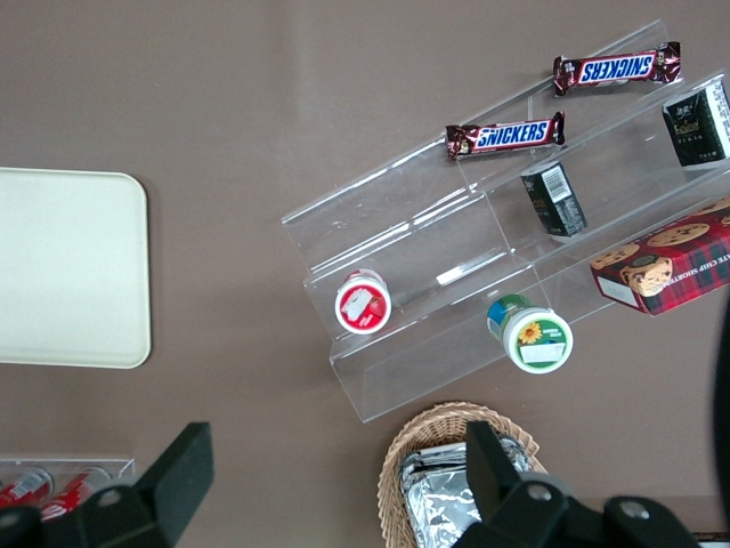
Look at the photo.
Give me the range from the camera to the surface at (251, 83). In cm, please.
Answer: 54.7 cm.
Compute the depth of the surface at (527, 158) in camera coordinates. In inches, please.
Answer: 21.4 in.
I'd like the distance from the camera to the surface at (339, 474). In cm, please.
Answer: 62.9 cm.
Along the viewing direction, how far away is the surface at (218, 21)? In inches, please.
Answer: 21.1 in.
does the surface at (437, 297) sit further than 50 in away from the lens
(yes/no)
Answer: No.
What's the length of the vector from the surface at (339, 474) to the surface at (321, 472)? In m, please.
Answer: 0.025 m.
